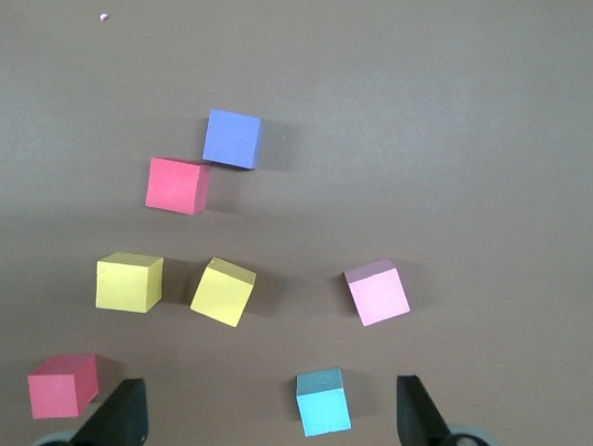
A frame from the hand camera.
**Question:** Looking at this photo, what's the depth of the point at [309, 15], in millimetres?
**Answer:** 539 millimetres

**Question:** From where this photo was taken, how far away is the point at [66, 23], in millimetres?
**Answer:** 543 millimetres

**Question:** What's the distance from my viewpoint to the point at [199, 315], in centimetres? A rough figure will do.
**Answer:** 59 centimetres

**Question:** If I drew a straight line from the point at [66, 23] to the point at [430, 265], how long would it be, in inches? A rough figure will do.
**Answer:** 22 inches

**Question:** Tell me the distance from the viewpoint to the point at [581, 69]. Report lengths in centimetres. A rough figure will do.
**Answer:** 54 centimetres

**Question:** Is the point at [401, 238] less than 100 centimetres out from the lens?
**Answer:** yes

